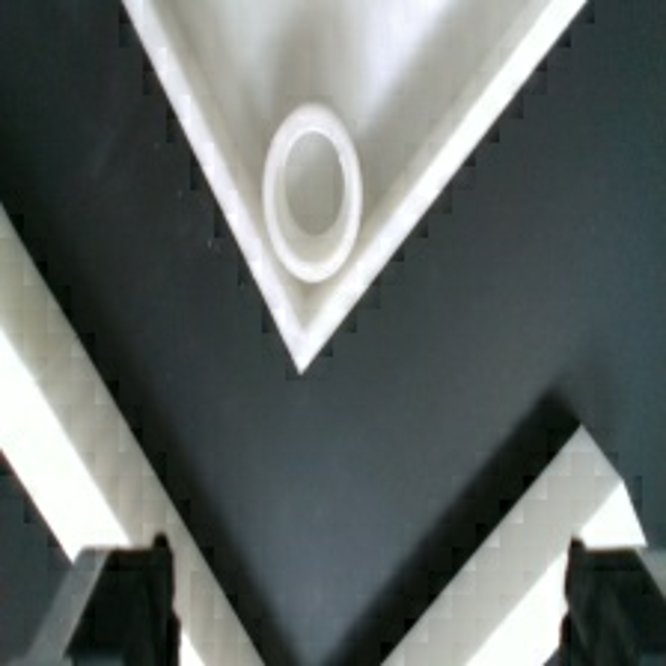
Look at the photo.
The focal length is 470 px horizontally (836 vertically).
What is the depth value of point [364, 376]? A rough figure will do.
about 19 cm
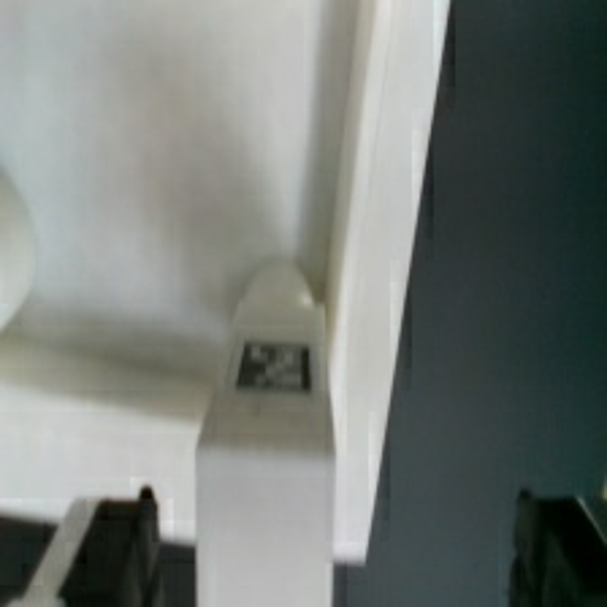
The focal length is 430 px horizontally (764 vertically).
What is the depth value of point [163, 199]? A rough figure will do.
about 17 cm
